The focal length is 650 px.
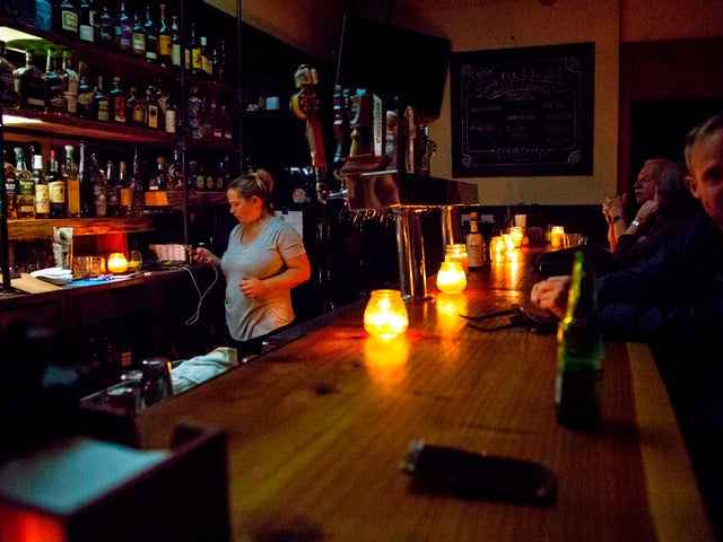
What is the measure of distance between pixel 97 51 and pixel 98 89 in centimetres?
27

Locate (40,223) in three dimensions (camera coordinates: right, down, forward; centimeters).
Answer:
(-152, -23, 305)

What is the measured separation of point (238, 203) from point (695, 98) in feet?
14.7

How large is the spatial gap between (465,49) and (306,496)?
618cm

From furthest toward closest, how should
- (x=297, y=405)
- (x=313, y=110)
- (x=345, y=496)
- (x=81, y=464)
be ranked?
(x=313, y=110), (x=297, y=405), (x=345, y=496), (x=81, y=464)

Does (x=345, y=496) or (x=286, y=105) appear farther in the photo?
(x=286, y=105)

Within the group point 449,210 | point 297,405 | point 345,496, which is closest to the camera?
point 345,496

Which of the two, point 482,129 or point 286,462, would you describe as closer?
point 286,462

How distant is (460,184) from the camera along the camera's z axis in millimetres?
2507

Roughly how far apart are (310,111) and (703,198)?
1224mm

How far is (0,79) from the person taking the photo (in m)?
2.68

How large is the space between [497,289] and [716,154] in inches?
43.2

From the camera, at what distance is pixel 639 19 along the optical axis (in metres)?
5.90

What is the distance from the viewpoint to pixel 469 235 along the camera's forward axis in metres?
3.35

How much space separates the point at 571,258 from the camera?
282 centimetres

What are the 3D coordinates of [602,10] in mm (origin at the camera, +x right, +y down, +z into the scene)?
(2217, -2394, 5937)

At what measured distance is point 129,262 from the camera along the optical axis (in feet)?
11.7

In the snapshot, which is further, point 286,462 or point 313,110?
point 313,110

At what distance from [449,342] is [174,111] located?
2868 millimetres

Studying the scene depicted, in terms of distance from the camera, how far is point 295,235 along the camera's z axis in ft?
10.9

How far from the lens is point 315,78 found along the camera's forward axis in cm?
218

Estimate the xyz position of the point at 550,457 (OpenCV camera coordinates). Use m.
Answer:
(0.26, 0.26, 0.90)

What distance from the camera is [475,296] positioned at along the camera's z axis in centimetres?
238
